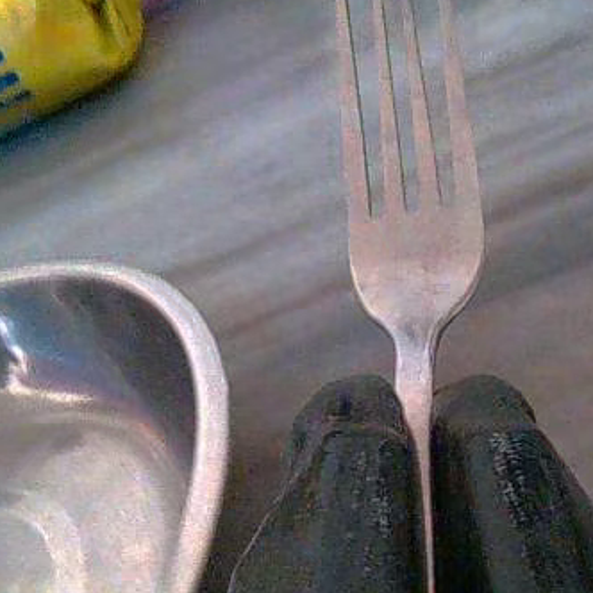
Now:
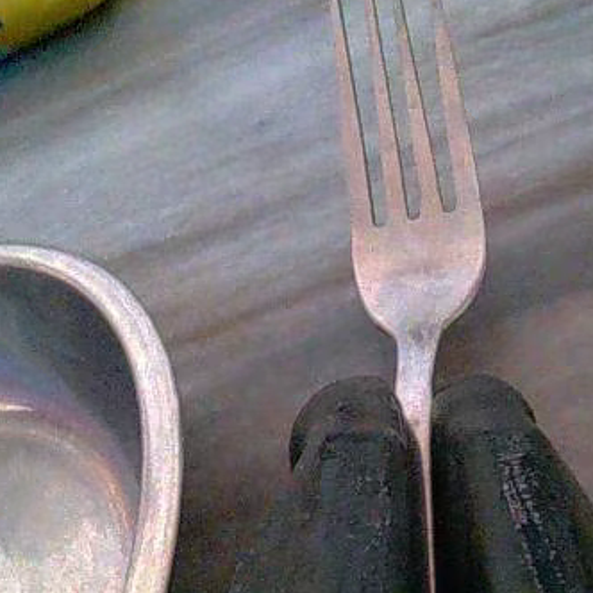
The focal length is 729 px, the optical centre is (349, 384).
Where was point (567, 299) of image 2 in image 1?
[524, 285]
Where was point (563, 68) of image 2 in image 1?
[517, 115]
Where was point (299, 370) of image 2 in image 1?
[314, 351]
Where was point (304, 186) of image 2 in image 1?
[308, 215]
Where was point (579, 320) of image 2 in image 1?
[534, 300]
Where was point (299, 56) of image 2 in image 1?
[296, 112]
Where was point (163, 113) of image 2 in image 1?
[180, 163]
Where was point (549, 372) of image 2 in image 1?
[511, 338]
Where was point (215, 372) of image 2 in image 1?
[243, 359]
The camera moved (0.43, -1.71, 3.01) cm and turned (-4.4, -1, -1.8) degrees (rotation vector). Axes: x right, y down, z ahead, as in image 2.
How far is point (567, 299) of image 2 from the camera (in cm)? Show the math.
Same point in image 1: (524, 285)
Lens distortion: small
Corrected for the turn = (524, 285) rotated by (4.4, 1, 1.8) degrees = (544, 233)
Disparity in y = 233 − 299 = -66 px
Pixels from centre = 233 − 384 = -151 px
Depth = (focal length × move down − pixels from centre × move ahead) / disparity = (729 × (-1.71) − (-151) × 3.01) / (-66) = (-1246.59 − (-454.51)) / (-66) = -792.08 / (-66) = 12.0 cm
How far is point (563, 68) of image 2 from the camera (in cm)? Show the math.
Same point in image 1: (517, 115)
Lens distortion: small
Corrected for the turn = (517, 115) rotated by (4.4, 1, 1.8) degrees = (546, 54)
Disparity in x = 546 − 563 = -17 px
Pixels from centre = 546 − 349 = 197 px
Depth = (focal length × move right − pixels from centre × move ahead) / disparity = (729 × 0.43 − 197 × 3.01) / (-17) = (313.47 − 592.97) / (-17) = -279.5 / (-17) = 16.4 cm
